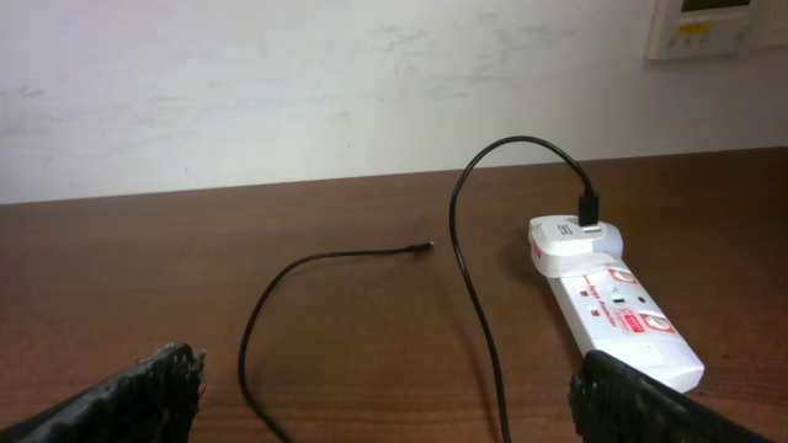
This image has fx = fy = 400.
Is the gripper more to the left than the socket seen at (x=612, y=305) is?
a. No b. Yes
b
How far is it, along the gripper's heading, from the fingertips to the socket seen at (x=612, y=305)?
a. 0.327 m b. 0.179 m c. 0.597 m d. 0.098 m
b
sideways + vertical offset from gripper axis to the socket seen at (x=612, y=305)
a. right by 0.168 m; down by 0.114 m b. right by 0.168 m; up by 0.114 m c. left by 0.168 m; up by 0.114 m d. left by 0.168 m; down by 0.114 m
a
